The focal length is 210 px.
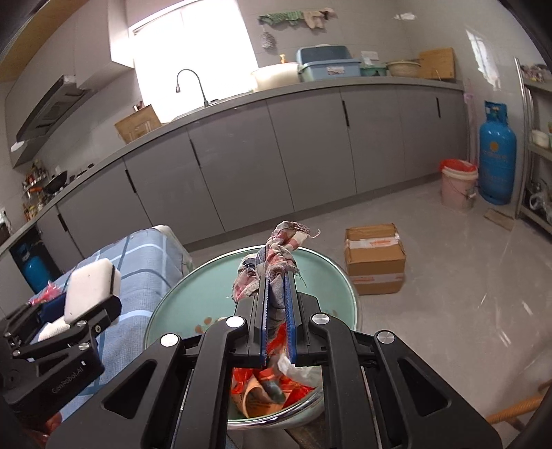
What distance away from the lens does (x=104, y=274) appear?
133 mm

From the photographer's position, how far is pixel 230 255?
0.914 feet

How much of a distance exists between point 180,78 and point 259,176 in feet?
2.960

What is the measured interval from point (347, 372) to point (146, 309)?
0.262 m

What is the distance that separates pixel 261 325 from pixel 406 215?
1.254m

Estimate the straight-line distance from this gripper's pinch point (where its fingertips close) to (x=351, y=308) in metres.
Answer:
0.081

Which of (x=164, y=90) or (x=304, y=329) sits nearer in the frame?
(x=304, y=329)

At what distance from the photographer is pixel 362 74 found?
1087 millimetres

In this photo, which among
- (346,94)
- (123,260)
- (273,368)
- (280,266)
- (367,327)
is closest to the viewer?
(280,266)

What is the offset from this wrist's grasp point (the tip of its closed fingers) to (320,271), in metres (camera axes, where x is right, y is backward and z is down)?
(0.052, -0.103, 0.014)

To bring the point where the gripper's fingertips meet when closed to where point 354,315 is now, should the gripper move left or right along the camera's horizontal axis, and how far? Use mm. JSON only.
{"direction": "right", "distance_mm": 65}

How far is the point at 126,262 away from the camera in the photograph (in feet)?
1.108

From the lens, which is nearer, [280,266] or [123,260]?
[280,266]

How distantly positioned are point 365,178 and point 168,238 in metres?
1.140

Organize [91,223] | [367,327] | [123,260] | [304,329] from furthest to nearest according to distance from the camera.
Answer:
[91,223] → [367,327] → [123,260] → [304,329]

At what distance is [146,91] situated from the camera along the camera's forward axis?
1.214 m

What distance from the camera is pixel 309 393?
0.105m

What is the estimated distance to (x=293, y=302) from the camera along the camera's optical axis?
3.54 inches

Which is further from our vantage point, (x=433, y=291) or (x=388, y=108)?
(x=388, y=108)

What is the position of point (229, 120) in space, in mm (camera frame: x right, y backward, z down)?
(-220, -963, -537)

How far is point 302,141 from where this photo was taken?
1059 mm

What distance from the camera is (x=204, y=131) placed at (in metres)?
0.970

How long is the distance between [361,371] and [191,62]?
72.47 inches

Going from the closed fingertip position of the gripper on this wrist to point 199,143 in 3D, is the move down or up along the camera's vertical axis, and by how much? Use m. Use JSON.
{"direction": "up", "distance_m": 0.468}

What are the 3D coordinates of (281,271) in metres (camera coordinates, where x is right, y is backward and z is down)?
(0.004, -0.117, 0.025)

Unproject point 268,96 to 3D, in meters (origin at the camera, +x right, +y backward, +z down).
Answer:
(-0.025, -0.916, -0.647)

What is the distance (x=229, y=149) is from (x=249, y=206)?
0.340 meters
